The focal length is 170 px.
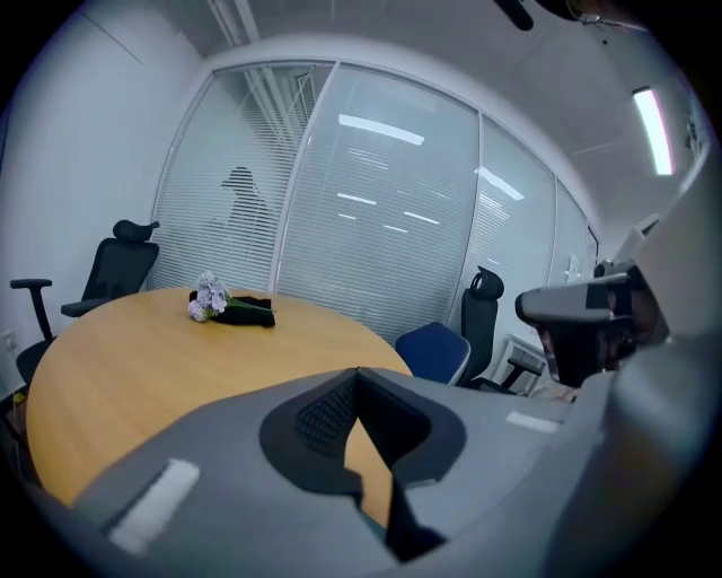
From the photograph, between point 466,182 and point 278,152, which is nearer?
point 278,152

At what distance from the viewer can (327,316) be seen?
75.8 cm

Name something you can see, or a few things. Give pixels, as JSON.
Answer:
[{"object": "table", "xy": [137, 351]}]

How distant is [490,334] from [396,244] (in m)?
0.831

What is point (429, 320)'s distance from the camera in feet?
3.354

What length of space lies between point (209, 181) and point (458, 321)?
1.868 metres

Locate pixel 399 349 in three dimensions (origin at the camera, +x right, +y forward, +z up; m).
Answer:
(0.240, 0.837, -0.341)

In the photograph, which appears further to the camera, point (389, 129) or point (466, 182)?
point (466, 182)

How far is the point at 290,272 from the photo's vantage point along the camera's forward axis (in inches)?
35.78

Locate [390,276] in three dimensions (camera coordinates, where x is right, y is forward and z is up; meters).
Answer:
(0.212, 0.956, 0.048)

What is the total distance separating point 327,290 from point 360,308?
8.44 inches

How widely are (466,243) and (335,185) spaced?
34.67 inches

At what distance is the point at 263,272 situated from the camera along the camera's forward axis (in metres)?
0.879

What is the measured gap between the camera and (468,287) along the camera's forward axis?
1.011 metres

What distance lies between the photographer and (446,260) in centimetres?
97.0

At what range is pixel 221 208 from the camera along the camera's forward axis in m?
0.799

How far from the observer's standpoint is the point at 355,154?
2.703 feet
